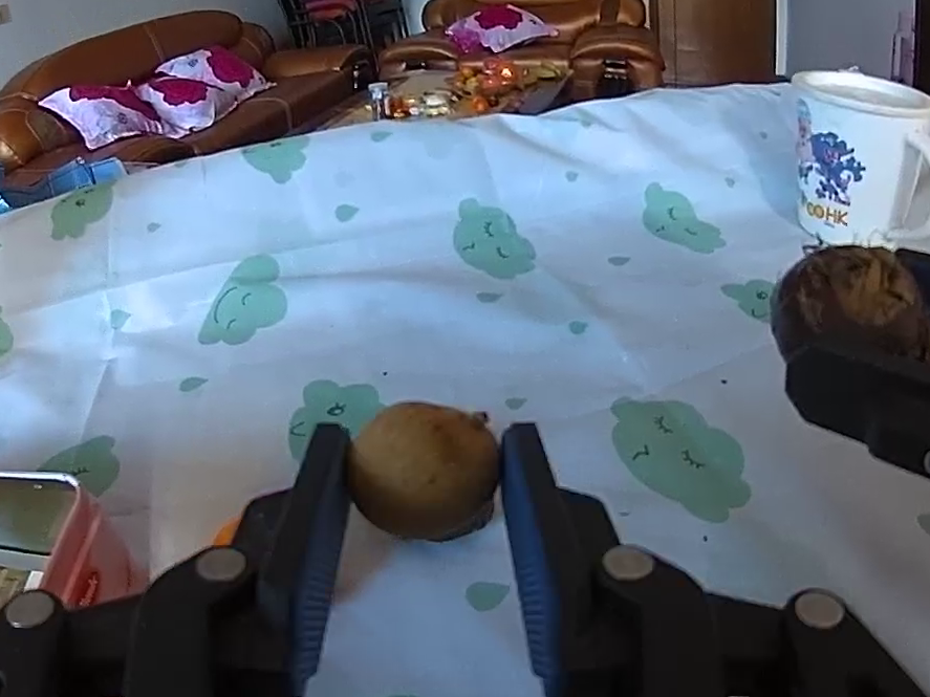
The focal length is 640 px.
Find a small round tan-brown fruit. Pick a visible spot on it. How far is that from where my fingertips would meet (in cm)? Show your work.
Where the fingertips would meet: pixel (423, 447), depth ≈ 13.1 cm
Small round tan-brown fruit: pixel (428, 472), depth ≈ 10.4 cm
Ahead = object depth - fingertip depth = 10.4 - 13.1 = -2.7 cm
Right of the fingertips ≈ 0.1 cm
Down from the fingertips ≈ -0.3 cm
Distance = √(ahead² + right² + down²) = √((-2.7)² + 0.1² + (-0.3)²) = 2.7 cm
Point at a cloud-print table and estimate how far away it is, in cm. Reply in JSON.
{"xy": [548, 299], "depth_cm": 31.4}
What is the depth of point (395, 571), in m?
0.185
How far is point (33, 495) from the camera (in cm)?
17.1
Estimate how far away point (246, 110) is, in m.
2.624
